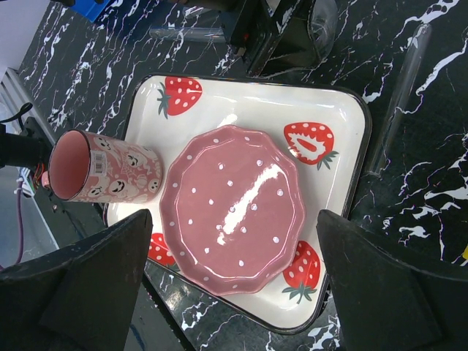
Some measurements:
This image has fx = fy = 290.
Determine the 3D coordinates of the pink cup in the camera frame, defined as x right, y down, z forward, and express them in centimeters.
(-16.0, -1.2, 31.7)
